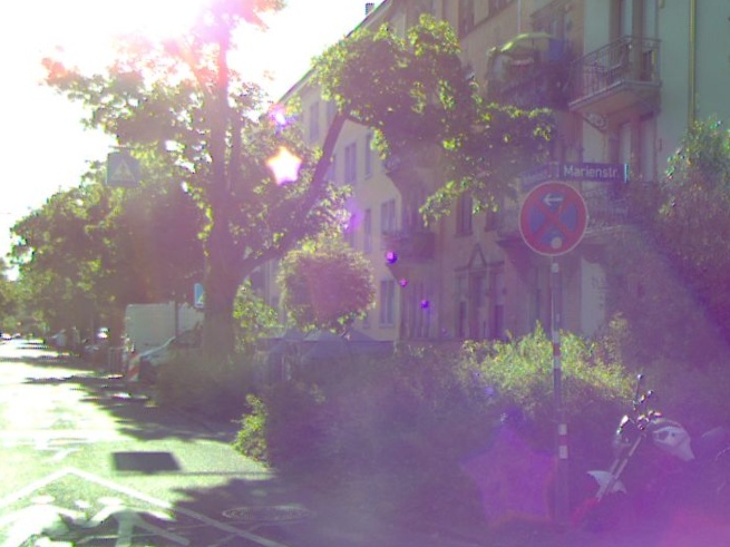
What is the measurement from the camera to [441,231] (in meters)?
39.6

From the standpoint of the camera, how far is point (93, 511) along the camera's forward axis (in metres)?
8.99

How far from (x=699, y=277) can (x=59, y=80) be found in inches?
600

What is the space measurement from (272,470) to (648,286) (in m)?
4.42

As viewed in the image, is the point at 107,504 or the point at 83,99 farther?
the point at 83,99

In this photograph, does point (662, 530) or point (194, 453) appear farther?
point (194, 453)

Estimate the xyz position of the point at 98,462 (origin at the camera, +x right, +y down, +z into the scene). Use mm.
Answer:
(-2843, 1972, 12005)

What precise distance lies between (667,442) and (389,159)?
35057 millimetres

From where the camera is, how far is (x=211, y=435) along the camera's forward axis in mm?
15344

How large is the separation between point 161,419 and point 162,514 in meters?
8.75

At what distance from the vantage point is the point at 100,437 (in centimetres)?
1461

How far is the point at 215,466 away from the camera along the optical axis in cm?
1191

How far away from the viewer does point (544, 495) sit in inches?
369

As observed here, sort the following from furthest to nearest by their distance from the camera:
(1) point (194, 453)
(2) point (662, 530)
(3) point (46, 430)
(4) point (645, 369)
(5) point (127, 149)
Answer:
(5) point (127, 149), (3) point (46, 430), (1) point (194, 453), (4) point (645, 369), (2) point (662, 530)

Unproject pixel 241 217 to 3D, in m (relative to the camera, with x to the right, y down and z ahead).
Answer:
(-2.72, -1.18, 25.16)

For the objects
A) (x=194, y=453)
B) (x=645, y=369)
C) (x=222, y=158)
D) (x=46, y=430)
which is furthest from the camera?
(x=222, y=158)

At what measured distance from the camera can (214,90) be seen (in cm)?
2553

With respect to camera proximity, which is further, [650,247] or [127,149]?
[127,149]

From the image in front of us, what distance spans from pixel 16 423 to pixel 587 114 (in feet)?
58.6

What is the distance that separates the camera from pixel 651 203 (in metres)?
10.9

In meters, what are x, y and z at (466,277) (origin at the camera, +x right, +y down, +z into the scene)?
(3.53, 0.14, 37.45)

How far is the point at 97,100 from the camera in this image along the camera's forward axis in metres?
25.2

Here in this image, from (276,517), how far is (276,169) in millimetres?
17206
